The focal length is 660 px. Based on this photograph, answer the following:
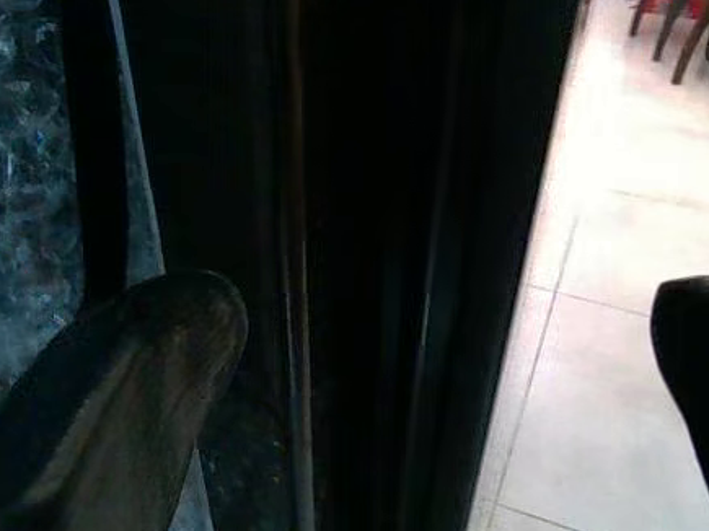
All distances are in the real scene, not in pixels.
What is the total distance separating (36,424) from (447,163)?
96 mm

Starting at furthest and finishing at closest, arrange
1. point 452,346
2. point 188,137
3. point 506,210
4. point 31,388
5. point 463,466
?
point 463,466
point 452,346
point 506,210
point 188,137
point 31,388

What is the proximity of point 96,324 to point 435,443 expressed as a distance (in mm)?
135

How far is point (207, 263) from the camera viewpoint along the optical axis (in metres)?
0.118

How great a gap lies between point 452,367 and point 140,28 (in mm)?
114

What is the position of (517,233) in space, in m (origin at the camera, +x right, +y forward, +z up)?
(0.036, 0.144, 0.007)

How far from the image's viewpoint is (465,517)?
221mm

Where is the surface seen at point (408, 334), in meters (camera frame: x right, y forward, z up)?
(0.014, 0.167, -0.018)

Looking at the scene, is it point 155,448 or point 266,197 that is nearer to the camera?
point 155,448

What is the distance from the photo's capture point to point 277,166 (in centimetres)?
11.2

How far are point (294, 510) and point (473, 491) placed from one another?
0.206 feet

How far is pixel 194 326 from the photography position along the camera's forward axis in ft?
0.278

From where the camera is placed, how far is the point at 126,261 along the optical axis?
0.391 ft

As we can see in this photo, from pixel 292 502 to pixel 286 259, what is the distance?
8.4cm

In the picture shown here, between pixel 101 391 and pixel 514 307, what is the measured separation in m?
0.115

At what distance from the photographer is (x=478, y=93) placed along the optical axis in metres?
0.128

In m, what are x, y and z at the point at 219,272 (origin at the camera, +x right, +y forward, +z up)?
(-0.024, 0.119, -0.001)

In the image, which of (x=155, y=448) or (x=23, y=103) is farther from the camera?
(x=23, y=103)

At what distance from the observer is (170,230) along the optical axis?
11.5 cm

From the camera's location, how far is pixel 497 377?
17.8 centimetres

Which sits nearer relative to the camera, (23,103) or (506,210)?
(23,103)

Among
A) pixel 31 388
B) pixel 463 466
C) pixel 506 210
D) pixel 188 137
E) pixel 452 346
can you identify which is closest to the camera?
pixel 31 388

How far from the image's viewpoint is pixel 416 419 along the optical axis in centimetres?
18.7
